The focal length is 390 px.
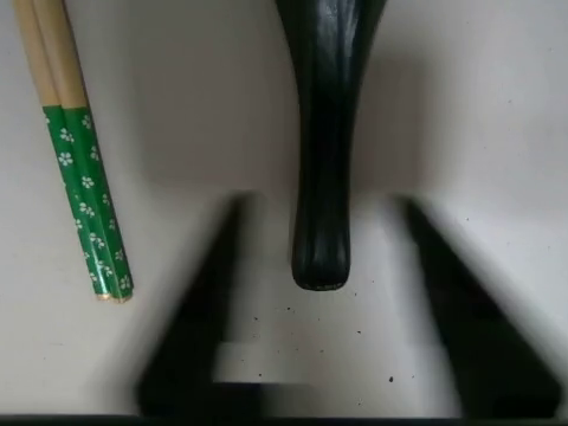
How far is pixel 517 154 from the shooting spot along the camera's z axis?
143 mm

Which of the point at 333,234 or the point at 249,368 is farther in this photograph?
the point at 249,368

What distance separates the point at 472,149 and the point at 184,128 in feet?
0.36

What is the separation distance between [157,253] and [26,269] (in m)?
0.06

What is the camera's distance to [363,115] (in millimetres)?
137

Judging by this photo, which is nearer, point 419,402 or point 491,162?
point 491,162

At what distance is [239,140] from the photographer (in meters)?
0.15

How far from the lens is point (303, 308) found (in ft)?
0.56

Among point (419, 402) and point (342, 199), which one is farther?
point (419, 402)

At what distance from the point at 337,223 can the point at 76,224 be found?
10.1 cm

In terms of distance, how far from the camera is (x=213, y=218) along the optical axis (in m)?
0.16

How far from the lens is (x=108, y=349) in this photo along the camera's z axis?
0.604 feet

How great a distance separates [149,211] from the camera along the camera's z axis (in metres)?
0.16

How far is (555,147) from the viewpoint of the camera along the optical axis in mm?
142

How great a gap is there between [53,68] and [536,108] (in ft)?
0.57

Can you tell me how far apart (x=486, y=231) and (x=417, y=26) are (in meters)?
0.08

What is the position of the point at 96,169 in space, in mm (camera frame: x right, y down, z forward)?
(-70, -16, 146)

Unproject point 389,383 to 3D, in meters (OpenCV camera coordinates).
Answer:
(0.051, 0.083, 0.184)

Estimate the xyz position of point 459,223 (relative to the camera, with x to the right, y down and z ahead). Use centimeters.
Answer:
(7.0, 0.4, 15.2)

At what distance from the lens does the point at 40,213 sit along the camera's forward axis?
163 millimetres

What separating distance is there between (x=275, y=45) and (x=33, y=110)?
0.09m
